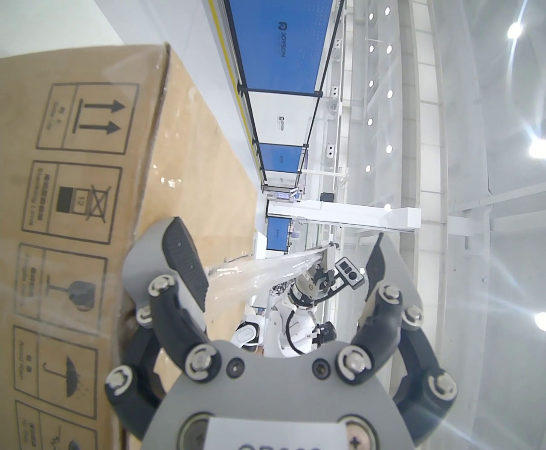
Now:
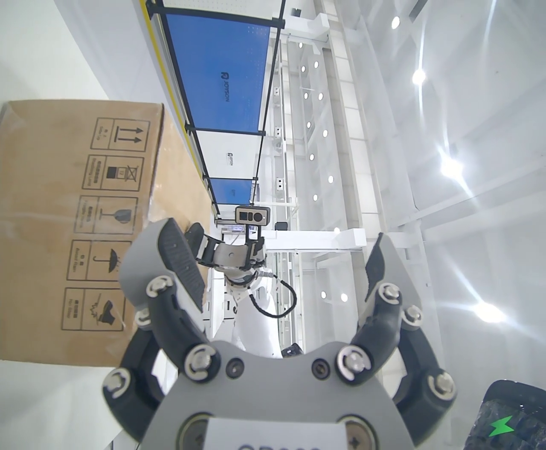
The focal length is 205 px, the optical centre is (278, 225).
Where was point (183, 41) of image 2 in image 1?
out of view
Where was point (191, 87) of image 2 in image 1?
[243, 40]
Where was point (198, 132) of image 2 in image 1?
[250, 93]
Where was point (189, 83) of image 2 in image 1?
[241, 35]
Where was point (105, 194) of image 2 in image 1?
[54, 244]
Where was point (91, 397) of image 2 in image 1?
hidden
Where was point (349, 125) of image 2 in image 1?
[422, 84]
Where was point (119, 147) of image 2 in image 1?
[80, 144]
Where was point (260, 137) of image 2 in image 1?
[316, 99]
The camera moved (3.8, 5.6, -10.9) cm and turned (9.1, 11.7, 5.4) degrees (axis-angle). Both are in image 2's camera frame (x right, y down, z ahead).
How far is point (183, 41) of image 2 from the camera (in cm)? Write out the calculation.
In image 1: out of view, so can't triangulate
Estimated depth ≈ 192.5 cm
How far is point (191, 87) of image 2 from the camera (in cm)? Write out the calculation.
In image 1: (243, 40)
Lens distortion: too large to triangulate
Estimated depth ≈ 244.3 cm
